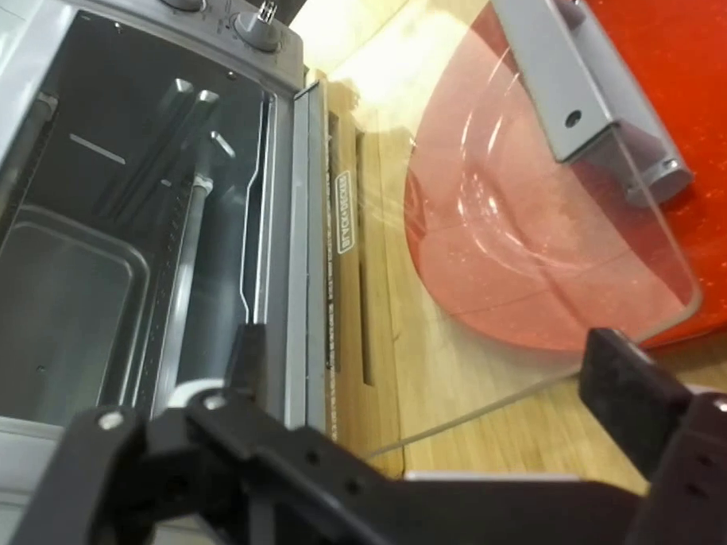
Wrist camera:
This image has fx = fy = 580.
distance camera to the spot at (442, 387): 295 mm
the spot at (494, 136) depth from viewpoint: 321 mm
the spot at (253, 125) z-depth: 435 mm
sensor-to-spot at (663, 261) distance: 221 mm
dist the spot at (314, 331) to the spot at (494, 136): 143 mm
